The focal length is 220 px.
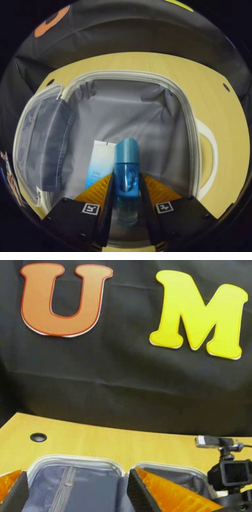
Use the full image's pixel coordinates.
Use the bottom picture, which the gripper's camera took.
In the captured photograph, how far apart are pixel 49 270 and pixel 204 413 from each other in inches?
30.77

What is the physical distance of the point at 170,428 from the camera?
753 mm

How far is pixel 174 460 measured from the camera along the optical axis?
598 millimetres

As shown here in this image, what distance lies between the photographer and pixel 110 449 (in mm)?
594

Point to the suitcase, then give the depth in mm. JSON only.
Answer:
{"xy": [70, 507], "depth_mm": 304}

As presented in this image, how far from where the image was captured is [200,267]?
0.575 meters

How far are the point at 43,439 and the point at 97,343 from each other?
37.2 centimetres

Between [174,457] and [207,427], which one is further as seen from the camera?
[207,427]

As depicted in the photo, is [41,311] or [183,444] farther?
[183,444]

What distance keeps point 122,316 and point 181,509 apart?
614 mm

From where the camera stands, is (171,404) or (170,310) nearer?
(170,310)

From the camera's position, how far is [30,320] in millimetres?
592

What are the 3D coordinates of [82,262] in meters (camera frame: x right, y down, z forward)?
(-0.119, -0.455, 0.557)

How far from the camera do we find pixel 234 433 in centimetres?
78.4

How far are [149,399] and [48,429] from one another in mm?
350

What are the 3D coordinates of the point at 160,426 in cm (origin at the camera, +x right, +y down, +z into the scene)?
(13.0, 16.3, 74.5)

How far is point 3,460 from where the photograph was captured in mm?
417

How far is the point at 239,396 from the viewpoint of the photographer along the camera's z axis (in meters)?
0.715
